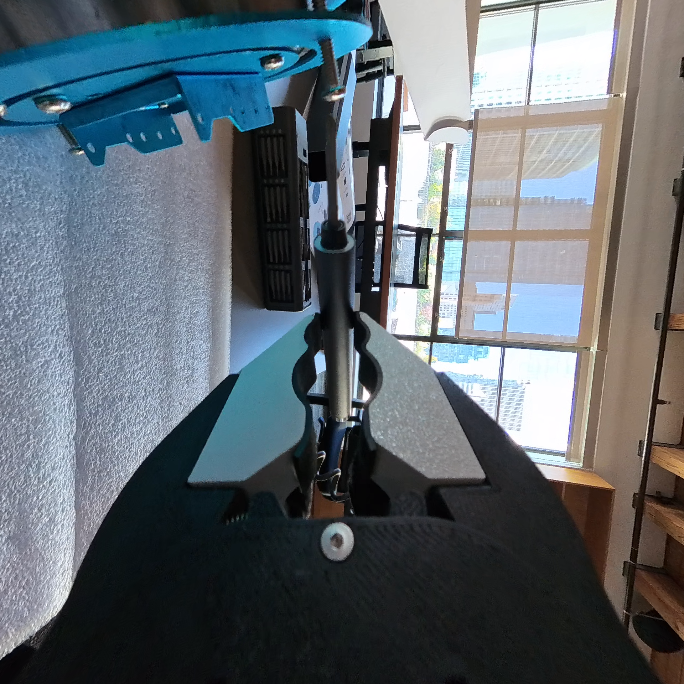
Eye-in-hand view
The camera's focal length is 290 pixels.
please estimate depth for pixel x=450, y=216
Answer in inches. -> 130.1 inches
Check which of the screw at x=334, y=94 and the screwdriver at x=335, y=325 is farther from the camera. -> the screwdriver
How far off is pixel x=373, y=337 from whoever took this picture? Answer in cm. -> 11.3 centimeters
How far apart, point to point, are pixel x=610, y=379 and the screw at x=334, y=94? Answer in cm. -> 383.1 centimeters
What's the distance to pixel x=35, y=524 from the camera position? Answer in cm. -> 10.9 centimeters
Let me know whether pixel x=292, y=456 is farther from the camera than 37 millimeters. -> yes
